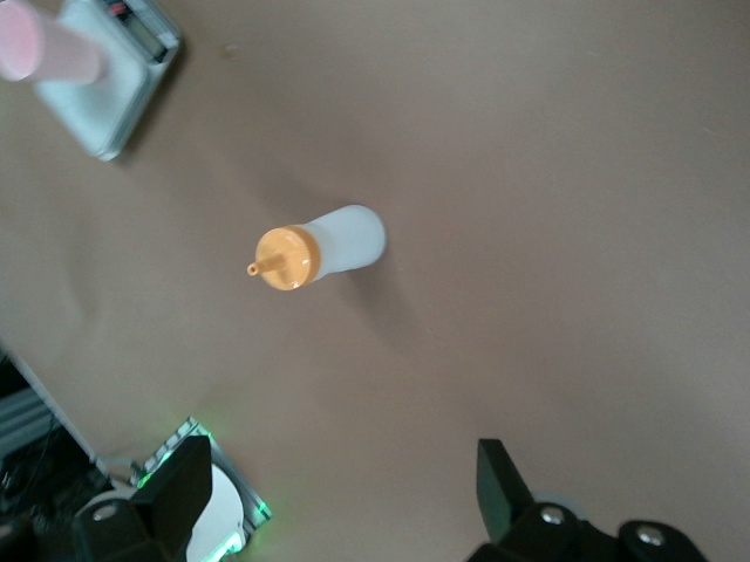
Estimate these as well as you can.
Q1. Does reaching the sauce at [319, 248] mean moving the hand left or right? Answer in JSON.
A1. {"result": "left"}

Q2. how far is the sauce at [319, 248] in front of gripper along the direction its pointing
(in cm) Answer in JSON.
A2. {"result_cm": 23.6}

